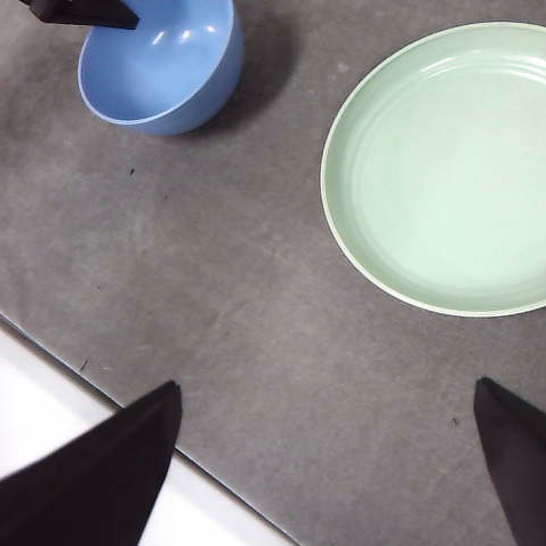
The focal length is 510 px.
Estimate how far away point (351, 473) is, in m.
0.309
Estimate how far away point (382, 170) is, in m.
0.363
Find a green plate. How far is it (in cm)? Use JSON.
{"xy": [490, 165], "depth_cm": 34.3}
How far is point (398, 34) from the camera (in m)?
0.394
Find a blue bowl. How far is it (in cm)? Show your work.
Position in the image: (157, 79)
Endpoints: (79, 67), (241, 67)
Size in the image = 241 - 79 = 162 px
Physical size: about 12.7 cm
Depth = focal length * physical size / size in the image = 510 * 12.7 / 162 = 40.0 cm
